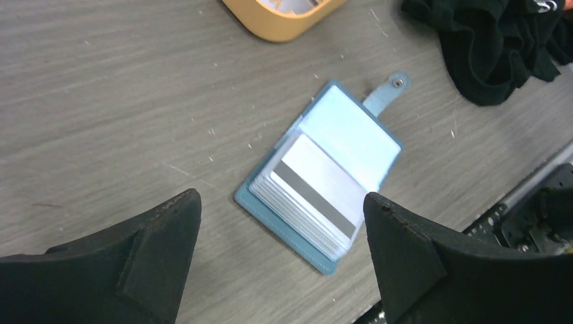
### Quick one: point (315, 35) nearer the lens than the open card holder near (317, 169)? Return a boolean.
False

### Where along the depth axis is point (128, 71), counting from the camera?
22.6 cm.

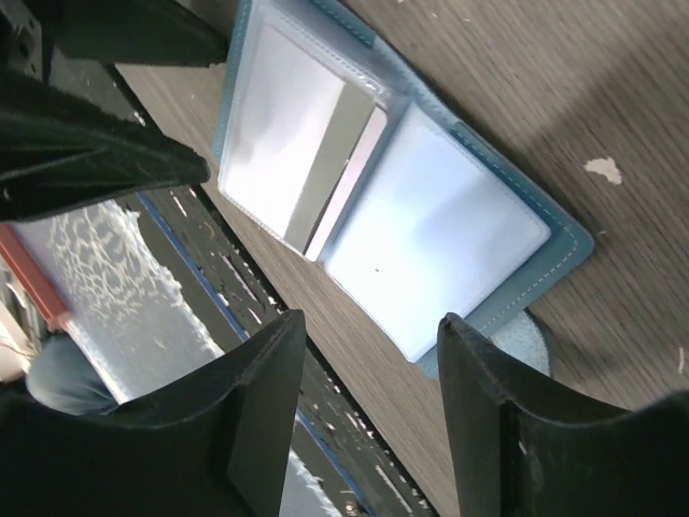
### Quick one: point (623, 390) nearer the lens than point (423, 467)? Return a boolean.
True

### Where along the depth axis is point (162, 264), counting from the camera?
36.7 cm.

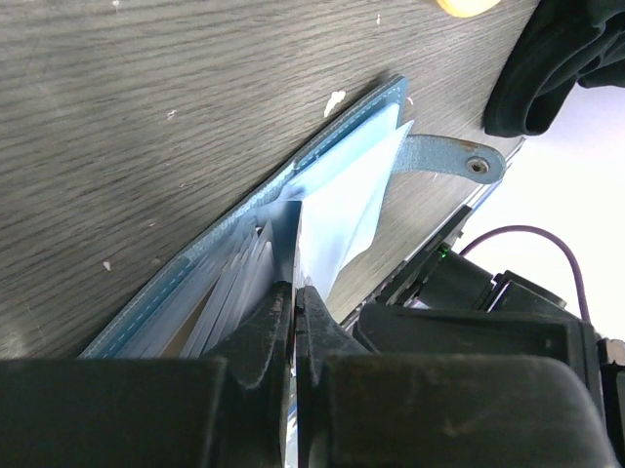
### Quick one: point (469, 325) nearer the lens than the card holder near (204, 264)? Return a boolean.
False

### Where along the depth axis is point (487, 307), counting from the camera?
38.9 cm.

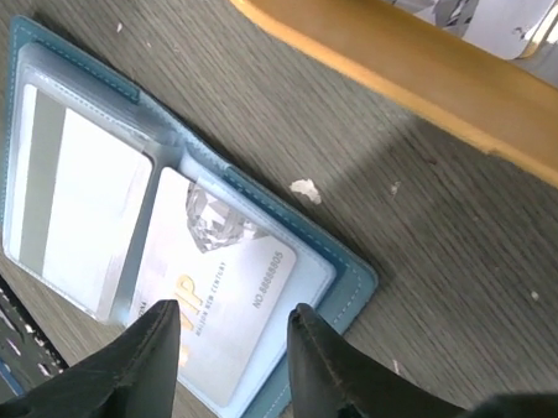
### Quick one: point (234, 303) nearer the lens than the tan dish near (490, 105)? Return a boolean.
False

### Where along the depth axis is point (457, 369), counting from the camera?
15.7 cm.

